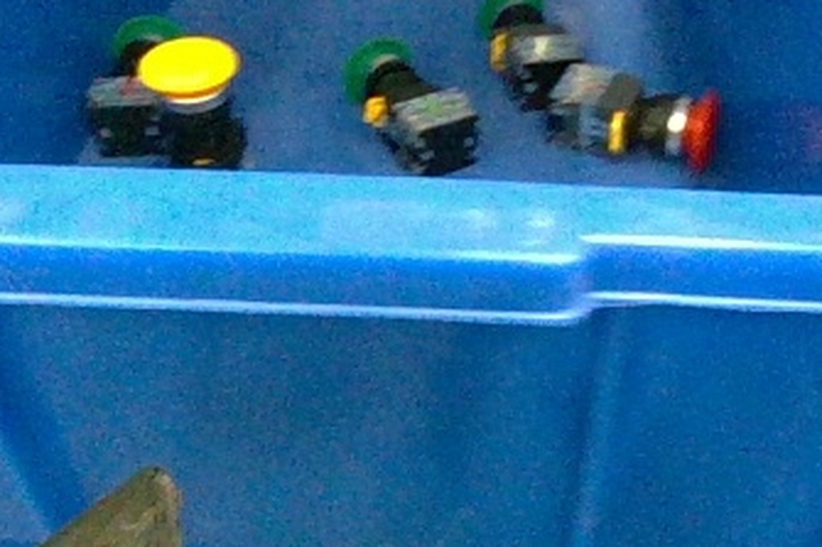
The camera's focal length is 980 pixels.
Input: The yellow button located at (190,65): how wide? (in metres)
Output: about 0.043 m
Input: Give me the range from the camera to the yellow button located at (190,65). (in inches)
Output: about 16.5 in
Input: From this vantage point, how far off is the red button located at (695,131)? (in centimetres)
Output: about 44.5 cm
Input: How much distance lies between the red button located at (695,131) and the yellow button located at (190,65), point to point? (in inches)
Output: about 8.9 in
